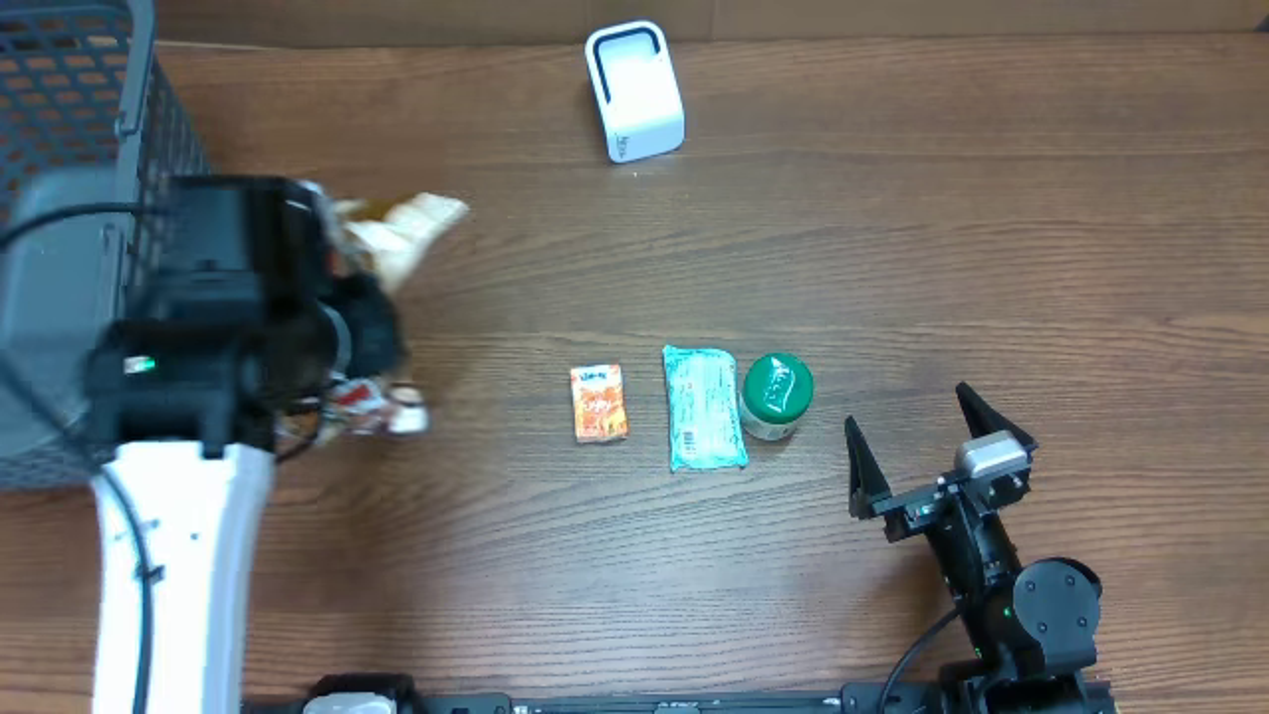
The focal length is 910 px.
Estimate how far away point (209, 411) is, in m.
0.408
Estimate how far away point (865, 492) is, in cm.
69.1
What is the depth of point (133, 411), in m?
0.408
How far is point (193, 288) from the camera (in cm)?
46.7
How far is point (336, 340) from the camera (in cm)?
55.5
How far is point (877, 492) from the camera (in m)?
0.689
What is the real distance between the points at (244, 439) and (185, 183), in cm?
14.2
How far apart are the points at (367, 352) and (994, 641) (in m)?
0.488
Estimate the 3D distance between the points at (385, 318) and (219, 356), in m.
0.178
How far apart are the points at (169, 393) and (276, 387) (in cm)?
4.8
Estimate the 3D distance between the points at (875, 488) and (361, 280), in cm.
40.4
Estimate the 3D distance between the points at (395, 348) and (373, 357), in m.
0.016
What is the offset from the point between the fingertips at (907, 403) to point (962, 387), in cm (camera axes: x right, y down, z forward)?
4.5, -1.3, -0.2
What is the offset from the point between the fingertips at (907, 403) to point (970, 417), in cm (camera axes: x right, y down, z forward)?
5.4, 1.2, 0.3
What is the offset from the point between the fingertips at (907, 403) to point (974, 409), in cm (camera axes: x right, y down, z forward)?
5.5, 0.5, -0.1
